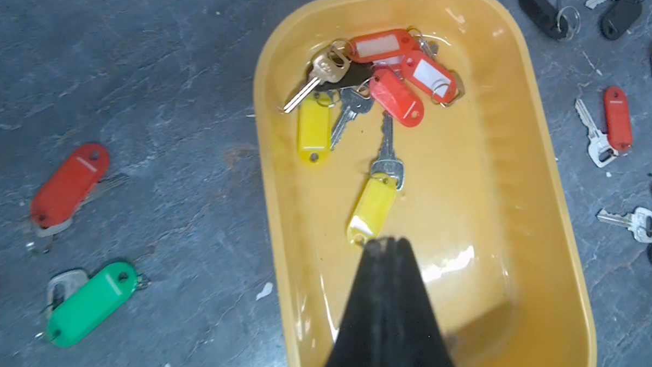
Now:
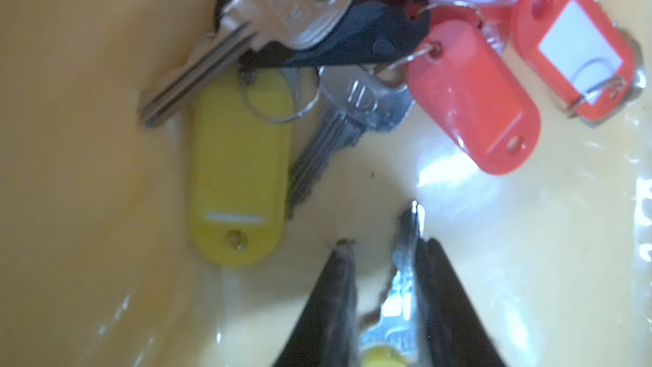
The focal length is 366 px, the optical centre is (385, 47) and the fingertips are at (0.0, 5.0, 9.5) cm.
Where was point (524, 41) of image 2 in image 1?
[407, 74]
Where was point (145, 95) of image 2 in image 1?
[286, 100]
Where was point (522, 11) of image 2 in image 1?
[404, 64]
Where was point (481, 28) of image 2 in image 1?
[392, 71]
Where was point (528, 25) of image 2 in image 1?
[407, 68]
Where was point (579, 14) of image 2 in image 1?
[426, 63]
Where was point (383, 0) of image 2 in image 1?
[359, 64]
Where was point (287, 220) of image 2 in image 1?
[331, 150]
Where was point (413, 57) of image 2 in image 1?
[369, 80]
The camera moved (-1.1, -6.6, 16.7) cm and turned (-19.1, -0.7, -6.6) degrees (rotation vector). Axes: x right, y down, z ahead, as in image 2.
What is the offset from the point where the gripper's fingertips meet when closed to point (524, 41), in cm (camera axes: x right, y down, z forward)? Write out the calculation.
Same point in image 1: (407, 74)
Lens distortion: small
With the camera's turn undone = (407, 74) rotated by (19.1, 0.7, 6.6) degrees = (416, -47)
Parallax in x = 416 − 524 = -108 px
Pixels from centre = 416 − 385 = 31 px
Depth = (focal length × move right − pixels from centre × move ahead) ÷ parallax = (366 × (-1.1) − 31 × 16.7) ÷ (-108) = (-402.6 − 517.7) ÷ (-108) = -920.3 ÷ (-108) = 8.5 cm
Right of the camera = (x − centre x) × depth ÷ focal length = (524 − 385) × 8.5 ÷ 366 = 3.2 cm
Down from the camera = (y − centre y) × depth ÷ focal length = (41 − 47) × 8.5 ÷ 366 = -0.1 cm
Offset = (right, down, depth) − fingertips = (3.2, -0.1, 8.5) − (0.0, 5.0, 9.5) = (3.2, -5.1, -1.0) cm
If I closed now, would that point be between the fingertips? no
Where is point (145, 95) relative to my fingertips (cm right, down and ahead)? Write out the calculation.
Same point in image 1: (286, 100)
Lens distortion: small
With the camera's turn undone = (286, 100) rotated by (19.1, 0.7, 6.6) degrees = (291, -35)
Parallax in x = 291 − 145 = 146 px
Pixels from centre = 291 − 385 = -94 px
Depth = (focal length × move right − pixels from centre × move ahead) ÷ parallax = (366 × (-1.1) − (-94) × 16.7) ÷ 146 = (-402.6 − (-1569.8)) ÷ 146 = 1167.2 ÷ 146 = 8.0 cm
Right of the camera = (x − centre x) × depth ÷ focal length = (145 − 385) × 8.0 ÷ 366 = -5.2 cm
Down from the camera = (y − centre y) × depth ÷ focal length = (95 − 47) × 8.0 ÷ 366 = 1.0 cm
Offset = (right, down, depth) − fingertips = (-5.2, 1.0, 8.0) − (0.0, 5.0, 9.5) = (-5.2, -4.0, -1.5) cm
If I closed now, would that point be between the fingertips? no
